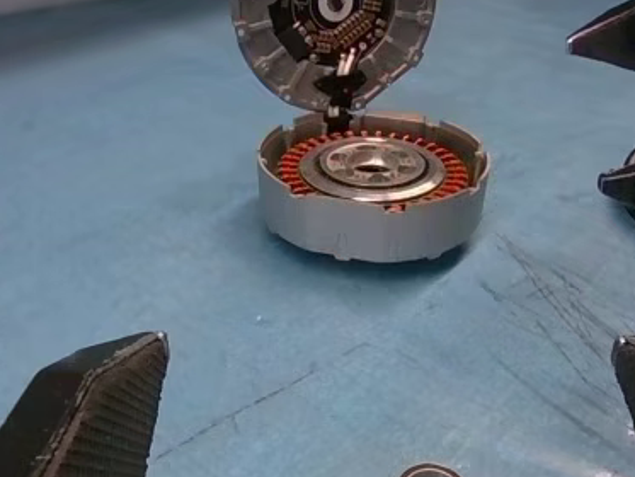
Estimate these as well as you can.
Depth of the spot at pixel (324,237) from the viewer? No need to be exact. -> 26 cm
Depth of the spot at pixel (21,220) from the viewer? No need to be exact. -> 29 cm
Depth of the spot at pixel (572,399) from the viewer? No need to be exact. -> 20 cm
